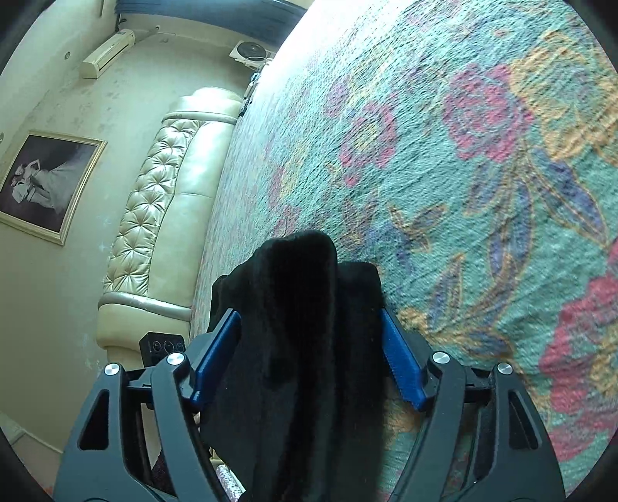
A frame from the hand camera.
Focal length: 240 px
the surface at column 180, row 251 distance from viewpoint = 116.1 centimeters
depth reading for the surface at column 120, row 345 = 90.7 centimeters
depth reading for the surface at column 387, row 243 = 13.8 centimeters
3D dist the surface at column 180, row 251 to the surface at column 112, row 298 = 49.3 centimeters
